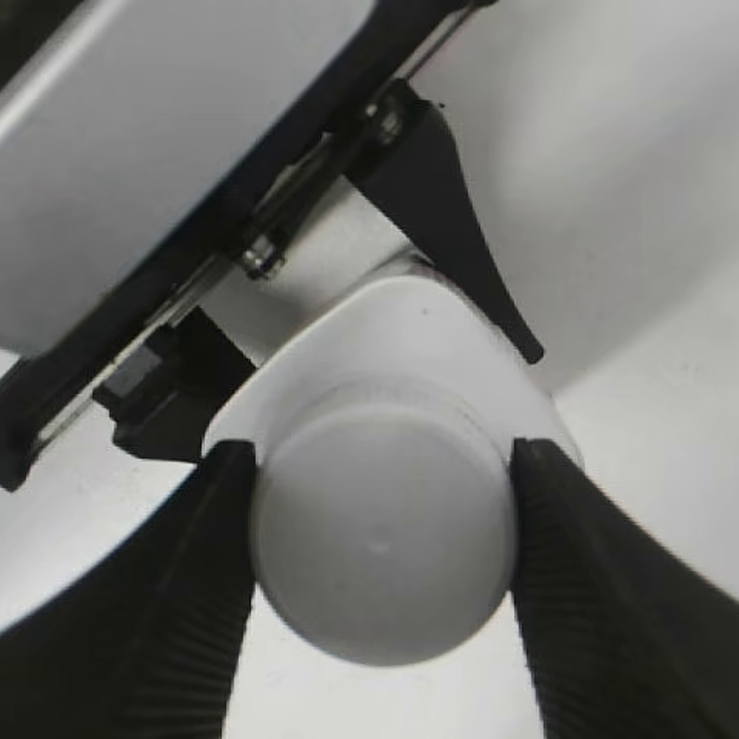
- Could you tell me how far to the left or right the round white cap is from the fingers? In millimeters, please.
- 1 mm left
